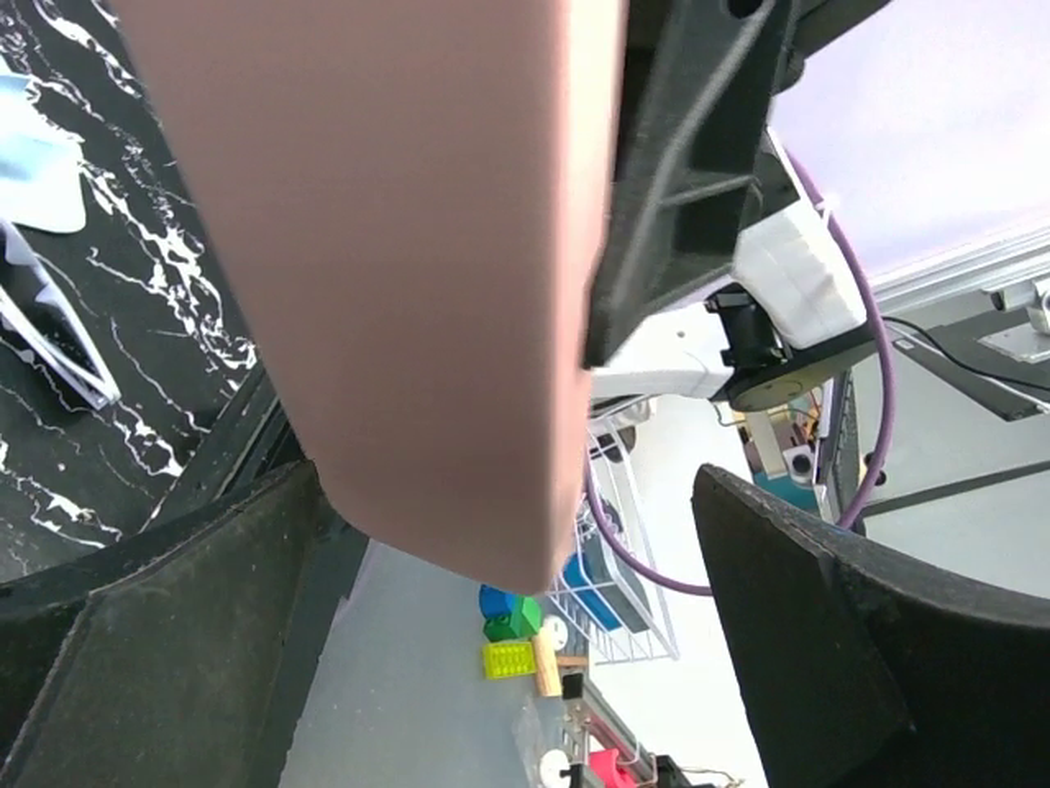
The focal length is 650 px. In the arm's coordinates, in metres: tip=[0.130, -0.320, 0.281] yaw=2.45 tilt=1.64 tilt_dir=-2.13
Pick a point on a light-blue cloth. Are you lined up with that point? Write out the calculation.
Light-blue cloth: pixel (41, 197)
Going straight down, the gripper lands at: (458, 494)
Error right in the image ~ -0.090 m
Error up in the image ~ 0.242 m
Image right, in the arm's axes = (cos(yaw), sin(yaw)) = (cos(2.45), sin(2.45)) = (-0.770, 0.638)
Image up, in the arm's axes = (-sin(yaw), cos(yaw)) = (-0.638, -0.770)
Move = error right * image right + error up * image up = -0.090 * (-0.770, 0.638) + 0.242 * (-0.638, -0.770) = (-0.085, -0.244) m
Target = tip + move = (0.130, -0.320) + (-0.085, -0.244) = (0.045, -0.564) m
Distance to move = sqrt((-0.085)**2 + (-0.244)**2) = 0.258 m
Lined up (within 0.02 m)? 0.258 >= 0.02, so no
